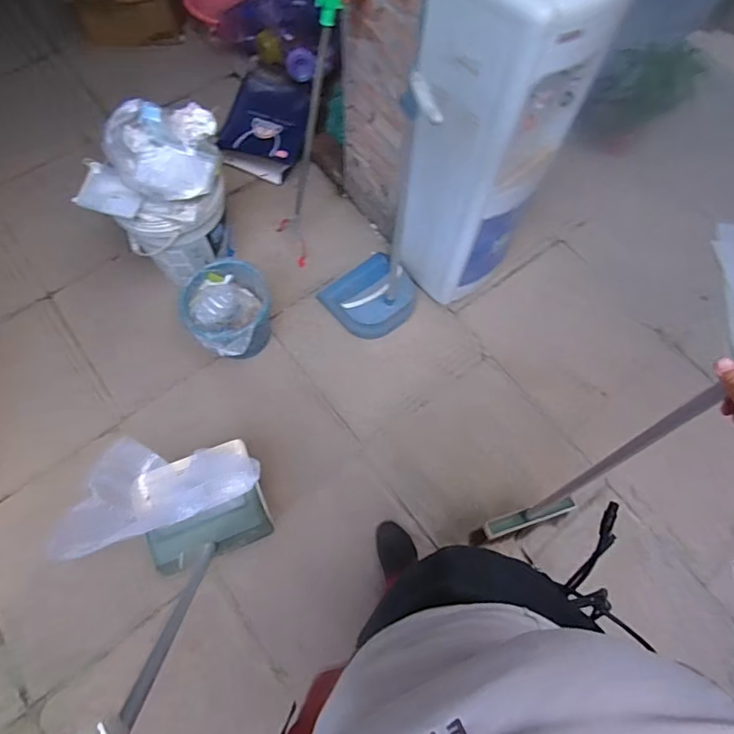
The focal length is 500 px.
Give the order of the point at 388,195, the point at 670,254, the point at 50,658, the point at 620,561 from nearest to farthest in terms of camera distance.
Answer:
the point at 50,658 → the point at 620,561 → the point at 388,195 → the point at 670,254

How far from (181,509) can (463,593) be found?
0.73m

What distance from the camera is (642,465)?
1.52m

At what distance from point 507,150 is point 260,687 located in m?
1.37

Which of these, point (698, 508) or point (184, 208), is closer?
point (184, 208)

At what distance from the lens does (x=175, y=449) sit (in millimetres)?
1418

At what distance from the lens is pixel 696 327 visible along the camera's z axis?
1630 mm

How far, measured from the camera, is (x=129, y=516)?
108.6cm

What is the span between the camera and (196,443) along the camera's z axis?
1.43m

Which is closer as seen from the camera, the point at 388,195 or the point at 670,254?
the point at 388,195

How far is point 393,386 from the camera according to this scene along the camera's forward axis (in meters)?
1.51

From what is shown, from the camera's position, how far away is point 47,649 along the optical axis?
1.22 meters

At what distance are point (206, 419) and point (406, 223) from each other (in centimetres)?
81.3

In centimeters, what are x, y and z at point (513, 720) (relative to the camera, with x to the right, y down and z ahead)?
(6.4, 15.3, 21.6)

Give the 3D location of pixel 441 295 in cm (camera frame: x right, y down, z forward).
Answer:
(23.4, -22.4, 155.3)

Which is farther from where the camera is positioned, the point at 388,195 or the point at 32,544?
the point at 388,195

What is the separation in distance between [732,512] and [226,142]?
6.420ft

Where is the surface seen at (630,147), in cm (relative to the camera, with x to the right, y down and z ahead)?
(91.5, -75.8, 170.9)

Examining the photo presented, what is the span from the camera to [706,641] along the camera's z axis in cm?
125.8

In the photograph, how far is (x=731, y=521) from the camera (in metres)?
1.41

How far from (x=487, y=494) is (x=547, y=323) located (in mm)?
609

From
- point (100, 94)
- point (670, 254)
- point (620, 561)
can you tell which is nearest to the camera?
point (620, 561)

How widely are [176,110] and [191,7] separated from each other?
3.783 ft
